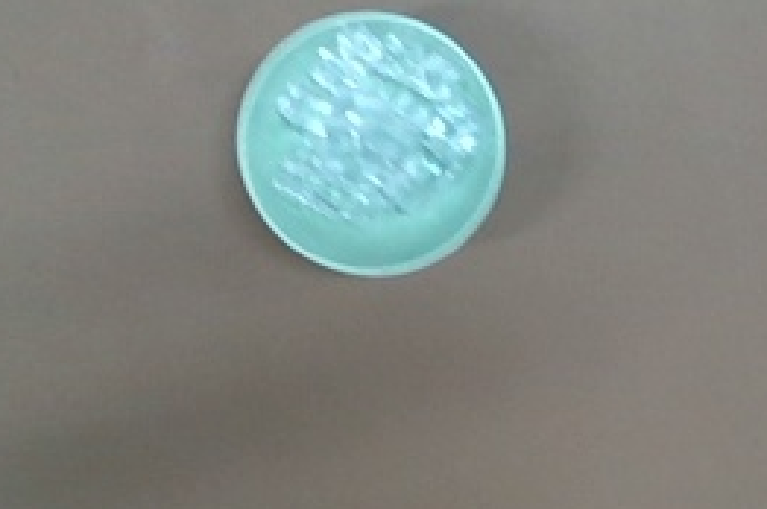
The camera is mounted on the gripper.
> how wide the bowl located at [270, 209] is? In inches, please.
About 5.5 in across.
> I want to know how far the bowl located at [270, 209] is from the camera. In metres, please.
Approximately 0.598 m.
